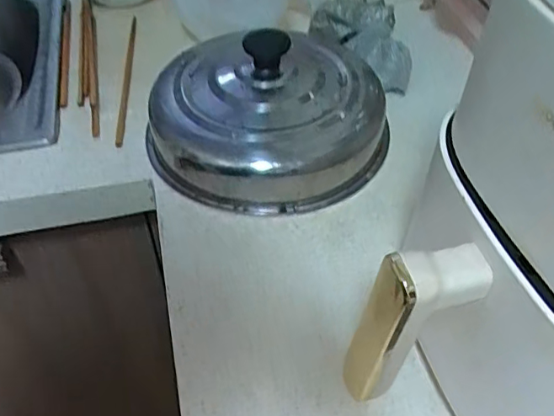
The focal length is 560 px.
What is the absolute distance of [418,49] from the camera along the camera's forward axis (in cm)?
73.3

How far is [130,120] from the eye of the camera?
0.685 meters

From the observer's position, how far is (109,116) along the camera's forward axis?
705 mm

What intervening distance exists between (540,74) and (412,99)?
1.446 ft

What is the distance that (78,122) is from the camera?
2.172ft

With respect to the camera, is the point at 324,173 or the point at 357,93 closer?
the point at 324,173

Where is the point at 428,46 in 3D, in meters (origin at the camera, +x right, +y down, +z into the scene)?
(0.203, -0.216, 0.748)

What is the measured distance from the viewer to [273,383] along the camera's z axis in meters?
0.424

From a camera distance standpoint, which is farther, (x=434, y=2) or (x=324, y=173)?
(x=434, y=2)

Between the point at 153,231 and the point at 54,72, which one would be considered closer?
the point at 153,231

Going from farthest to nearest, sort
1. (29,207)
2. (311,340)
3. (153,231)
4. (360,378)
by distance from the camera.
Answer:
(153,231) → (29,207) → (311,340) → (360,378)

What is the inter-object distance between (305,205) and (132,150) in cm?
21.3

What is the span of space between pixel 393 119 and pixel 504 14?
1.206 ft

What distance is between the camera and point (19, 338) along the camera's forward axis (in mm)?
802

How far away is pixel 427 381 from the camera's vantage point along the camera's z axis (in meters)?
0.425

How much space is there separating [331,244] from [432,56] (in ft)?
1.153

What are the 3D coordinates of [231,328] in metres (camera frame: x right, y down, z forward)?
(-0.037, 0.099, 0.463)

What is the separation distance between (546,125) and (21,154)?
546 mm

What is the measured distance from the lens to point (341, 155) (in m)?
0.537

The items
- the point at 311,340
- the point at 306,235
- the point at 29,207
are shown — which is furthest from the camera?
the point at 29,207

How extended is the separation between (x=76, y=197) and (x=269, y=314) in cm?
25.8

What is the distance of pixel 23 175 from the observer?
1.974ft

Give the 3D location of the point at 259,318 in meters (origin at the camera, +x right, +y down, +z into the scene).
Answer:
(-0.014, 0.092, 0.466)
